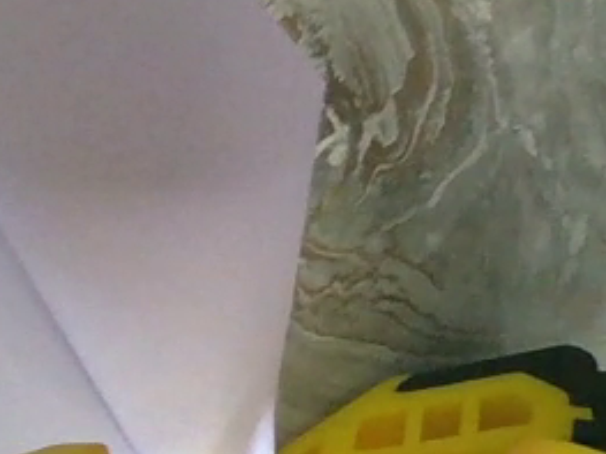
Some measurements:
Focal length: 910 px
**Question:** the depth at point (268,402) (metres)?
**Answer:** ~0.177 m.

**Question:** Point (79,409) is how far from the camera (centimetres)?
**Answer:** ~15.5 cm.

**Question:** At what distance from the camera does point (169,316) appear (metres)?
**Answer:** ~0.159 m.

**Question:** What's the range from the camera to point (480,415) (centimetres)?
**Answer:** ~17.1 cm.

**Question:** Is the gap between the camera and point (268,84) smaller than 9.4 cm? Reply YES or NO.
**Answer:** NO.

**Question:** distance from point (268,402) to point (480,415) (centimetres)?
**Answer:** ~4.0 cm.

